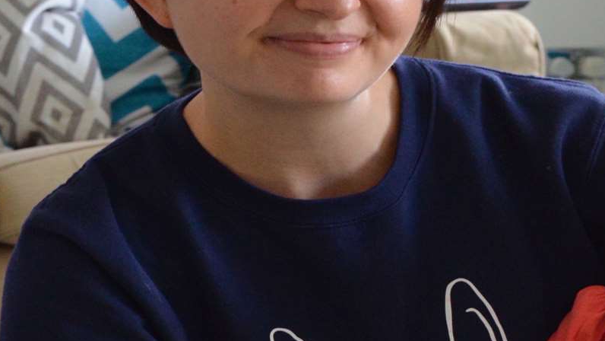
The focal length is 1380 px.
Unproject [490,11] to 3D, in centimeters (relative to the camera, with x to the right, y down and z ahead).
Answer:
(42, -35, 306)

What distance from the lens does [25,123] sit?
296cm

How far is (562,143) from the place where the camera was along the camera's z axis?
1.12 m

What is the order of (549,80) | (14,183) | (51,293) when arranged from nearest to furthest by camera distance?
1. (51,293)
2. (549,80)
3. (14,183)

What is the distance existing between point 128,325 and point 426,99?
31cm

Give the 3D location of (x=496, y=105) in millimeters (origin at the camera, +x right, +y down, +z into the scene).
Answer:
(161, -54, 1139)

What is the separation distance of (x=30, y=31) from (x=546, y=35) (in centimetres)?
176

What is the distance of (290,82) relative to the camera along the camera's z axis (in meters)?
0.98

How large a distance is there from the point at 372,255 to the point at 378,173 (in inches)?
2.8

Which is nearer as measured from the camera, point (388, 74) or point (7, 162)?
point (388, 74)

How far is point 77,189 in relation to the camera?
103 cm

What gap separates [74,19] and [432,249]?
6.92 feet

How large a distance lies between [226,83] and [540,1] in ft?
10.7

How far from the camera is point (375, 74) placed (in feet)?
3.32

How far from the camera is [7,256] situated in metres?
2.60

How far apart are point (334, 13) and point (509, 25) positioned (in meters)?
2.07

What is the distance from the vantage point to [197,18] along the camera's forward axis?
99 centimetres

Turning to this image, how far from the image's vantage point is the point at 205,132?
1079 millimetres

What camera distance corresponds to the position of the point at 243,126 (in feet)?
3.45

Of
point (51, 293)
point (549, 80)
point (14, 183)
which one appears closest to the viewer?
point (51, 293)

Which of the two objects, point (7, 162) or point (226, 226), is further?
point (7, 162)

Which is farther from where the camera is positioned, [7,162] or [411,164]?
[7,162]

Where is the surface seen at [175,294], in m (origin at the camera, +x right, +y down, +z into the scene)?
(-0.09, 0.09, 1.03)
